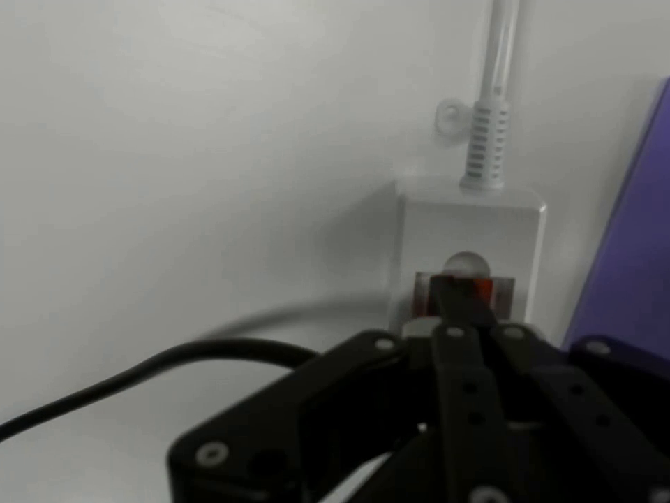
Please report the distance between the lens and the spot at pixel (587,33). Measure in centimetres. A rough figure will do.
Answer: I'd estimate 18 cm.
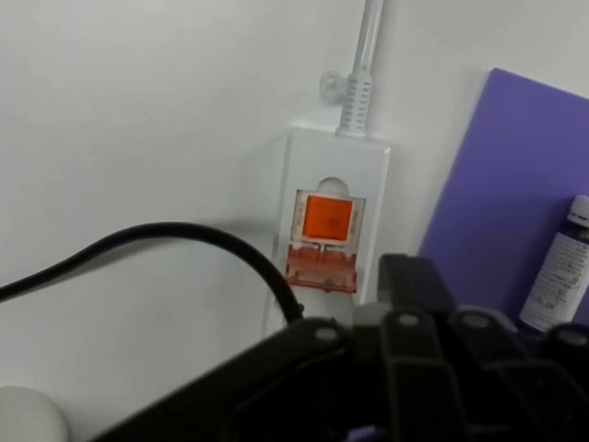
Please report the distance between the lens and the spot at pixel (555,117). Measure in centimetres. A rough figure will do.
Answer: I'd estimate 30 cm.
